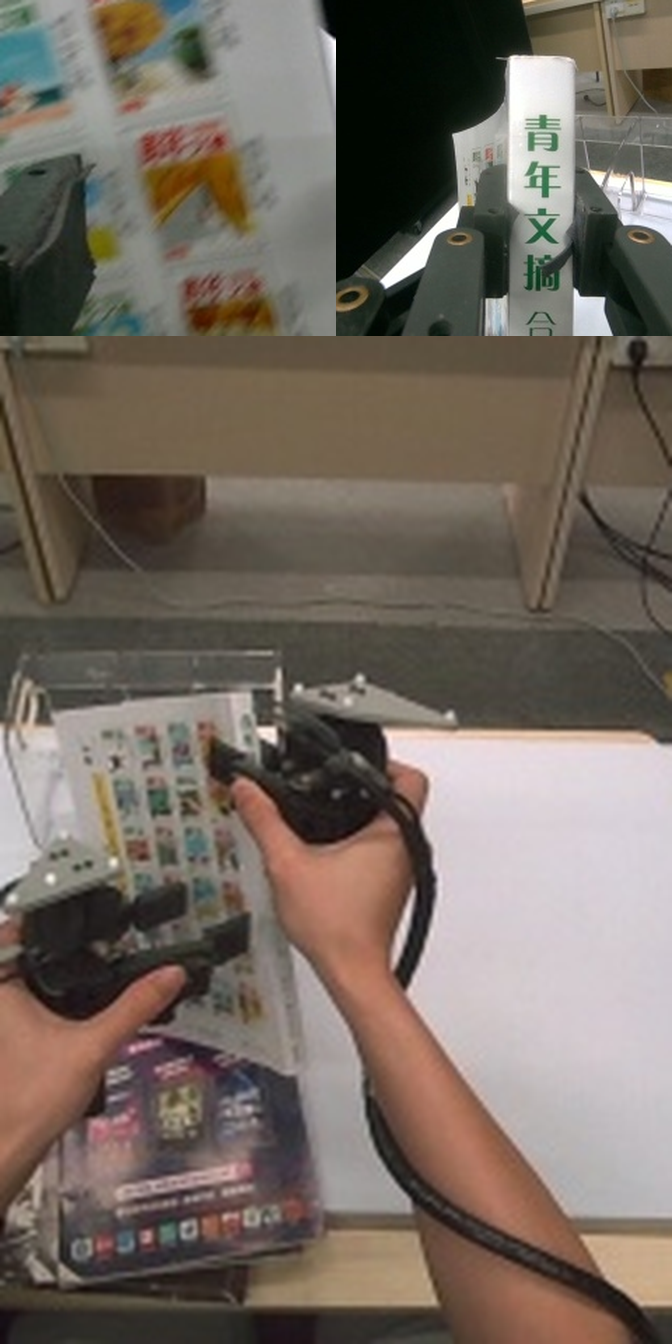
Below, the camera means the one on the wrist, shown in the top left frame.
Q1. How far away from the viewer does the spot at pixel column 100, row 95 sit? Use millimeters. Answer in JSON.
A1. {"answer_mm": 158}

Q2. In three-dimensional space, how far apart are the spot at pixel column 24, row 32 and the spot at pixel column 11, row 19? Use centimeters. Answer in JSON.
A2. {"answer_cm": 0.5}

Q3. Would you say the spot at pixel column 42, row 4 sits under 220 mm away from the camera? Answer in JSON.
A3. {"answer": true}

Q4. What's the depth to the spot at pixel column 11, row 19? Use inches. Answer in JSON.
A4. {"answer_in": 6.1}

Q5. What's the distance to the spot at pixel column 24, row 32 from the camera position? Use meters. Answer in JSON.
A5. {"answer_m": 0.156}

